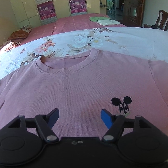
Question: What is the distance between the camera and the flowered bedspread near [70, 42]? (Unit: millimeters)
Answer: 350 mm

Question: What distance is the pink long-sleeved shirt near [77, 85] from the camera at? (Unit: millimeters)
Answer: 224 mm

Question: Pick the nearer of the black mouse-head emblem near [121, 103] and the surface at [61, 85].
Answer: the black mouse-head emblem near [121, 103]

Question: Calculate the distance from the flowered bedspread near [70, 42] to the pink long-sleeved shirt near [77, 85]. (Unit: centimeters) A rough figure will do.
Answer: 21 cm

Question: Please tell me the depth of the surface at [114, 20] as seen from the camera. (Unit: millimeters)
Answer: 1162 mm

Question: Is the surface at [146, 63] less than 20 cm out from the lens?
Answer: no

